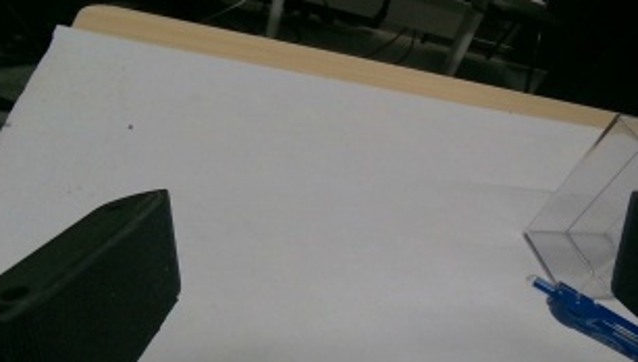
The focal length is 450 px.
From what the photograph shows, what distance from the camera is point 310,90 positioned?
378mm

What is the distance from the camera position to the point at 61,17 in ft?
4.612

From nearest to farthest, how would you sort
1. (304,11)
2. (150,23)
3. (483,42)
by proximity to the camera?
(150,23), (304,11), (483,42)

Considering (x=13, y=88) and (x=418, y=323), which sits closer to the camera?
(x=418, y=323)

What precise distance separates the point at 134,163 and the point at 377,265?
14.9 centimetres

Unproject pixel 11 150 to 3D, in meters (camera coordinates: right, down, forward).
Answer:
(-0.158, -0.015, 0.250)

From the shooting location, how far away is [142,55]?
35.1 cm

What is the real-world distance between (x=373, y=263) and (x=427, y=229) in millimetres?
53

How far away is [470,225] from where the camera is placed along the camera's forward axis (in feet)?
0.989

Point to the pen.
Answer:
(599,325)

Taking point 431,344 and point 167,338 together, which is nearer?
point 167,338

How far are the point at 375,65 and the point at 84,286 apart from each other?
0.457 m

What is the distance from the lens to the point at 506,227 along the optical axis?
30.9 cm

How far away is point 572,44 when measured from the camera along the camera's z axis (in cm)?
135.6

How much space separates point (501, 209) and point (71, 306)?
311 millimetres

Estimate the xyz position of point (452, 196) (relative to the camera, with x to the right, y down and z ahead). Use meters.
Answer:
(0.097, 0.011, 0.320)

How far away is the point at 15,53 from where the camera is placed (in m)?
1.358

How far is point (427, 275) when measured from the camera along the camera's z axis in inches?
10.08
